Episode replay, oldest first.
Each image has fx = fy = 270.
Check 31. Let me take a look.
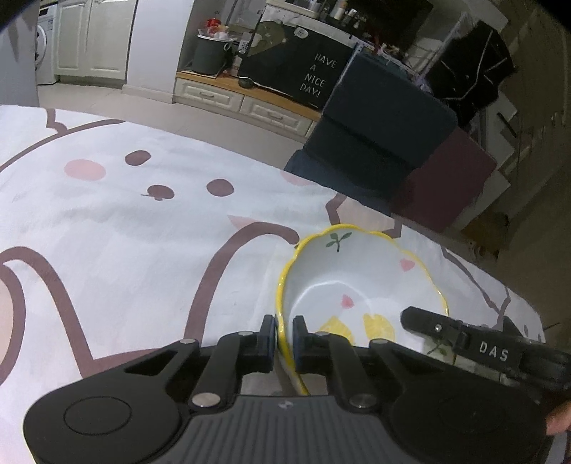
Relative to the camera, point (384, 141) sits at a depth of 780 millimeters.
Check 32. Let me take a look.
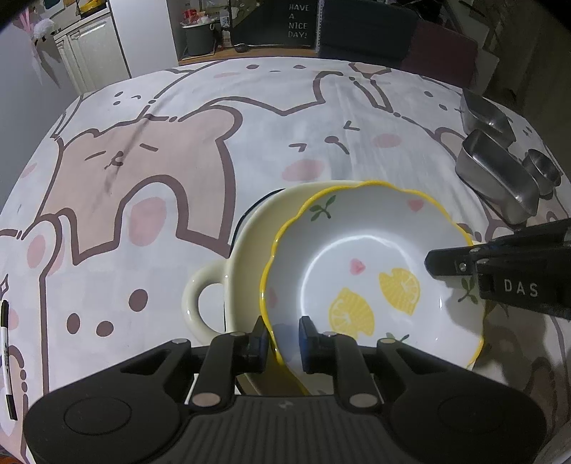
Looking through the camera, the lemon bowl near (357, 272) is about 182 millimeters away.
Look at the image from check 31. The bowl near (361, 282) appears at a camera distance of 207 millimeters.
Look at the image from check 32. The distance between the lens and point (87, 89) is 1490 millimeters.
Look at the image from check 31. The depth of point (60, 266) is 138 millimeters.
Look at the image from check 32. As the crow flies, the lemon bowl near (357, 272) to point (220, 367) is 129 millimeters.
